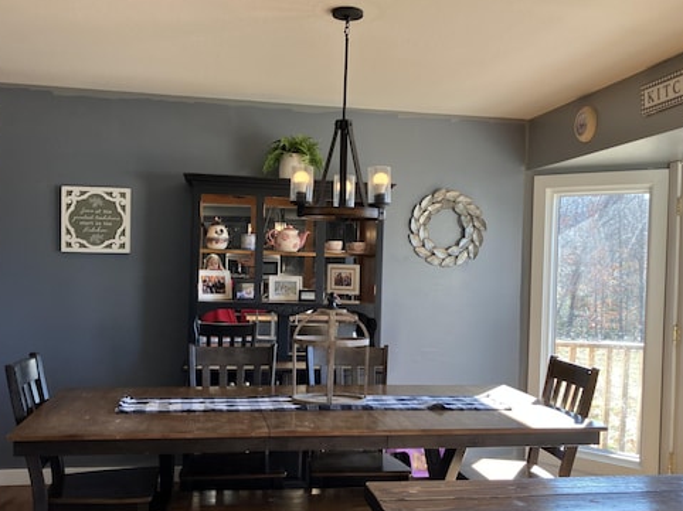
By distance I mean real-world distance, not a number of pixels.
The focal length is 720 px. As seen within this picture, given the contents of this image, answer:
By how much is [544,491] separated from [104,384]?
130 inches

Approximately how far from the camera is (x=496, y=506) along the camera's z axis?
148 centimetres

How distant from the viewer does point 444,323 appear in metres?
4.67

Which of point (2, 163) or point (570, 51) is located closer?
point (570, 51)

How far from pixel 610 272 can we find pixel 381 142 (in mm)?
1637

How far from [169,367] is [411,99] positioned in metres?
2.17

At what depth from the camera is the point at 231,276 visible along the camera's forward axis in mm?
4323

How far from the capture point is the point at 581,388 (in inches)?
118

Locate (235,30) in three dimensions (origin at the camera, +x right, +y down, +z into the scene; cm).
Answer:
(-46, -98, 316)

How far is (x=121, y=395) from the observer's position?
302cm

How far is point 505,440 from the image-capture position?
2584 mm

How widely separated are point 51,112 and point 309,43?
180 cm

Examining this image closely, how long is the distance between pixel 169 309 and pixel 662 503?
10.9 feet

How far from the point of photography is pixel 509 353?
4747 mm

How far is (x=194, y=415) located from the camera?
266 centimetres

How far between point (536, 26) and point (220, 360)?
6.61 feet

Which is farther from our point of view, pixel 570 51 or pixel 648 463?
pixel 648 463

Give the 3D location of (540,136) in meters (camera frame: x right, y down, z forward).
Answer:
(1.28, -0.76, 4.64)

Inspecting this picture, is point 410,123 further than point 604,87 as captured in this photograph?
Yes

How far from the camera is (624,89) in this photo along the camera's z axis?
3.75 metres

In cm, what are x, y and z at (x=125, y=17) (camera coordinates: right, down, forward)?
(-90, -99, 302)
